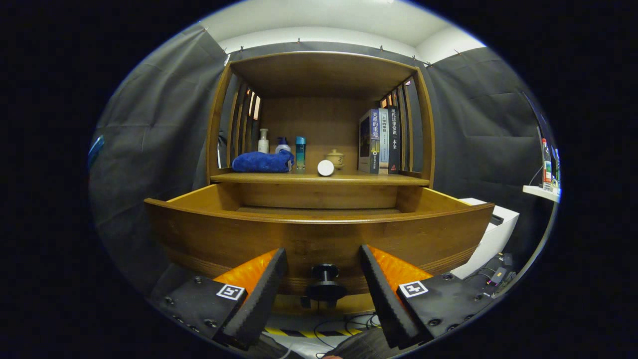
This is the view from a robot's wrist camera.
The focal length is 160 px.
| camera-to-wooden drawer at <319, 239> distance | 14.1 centimetres |
| camera-to-small lidded jar at <335, 158> distance | 60.6 centimetres |
| camera-to-pixel <207, 117> distance | 86.1 centimetres |
| camera-to-blue towel at <262, 162> distance | 44.4 centimetres |
| camera-to-white bottle at <263, 141> distance | 63.4 centimetres |
| camera-to-blue bottle at <300, 153> distance | 65.6 centimetres |
| distance from camera to pixel <411, 141> | 43.5 centimetres |
| 3D dist pixel <397, 93> to the pump bottle at <282, 144> | 50.8 centimetres |
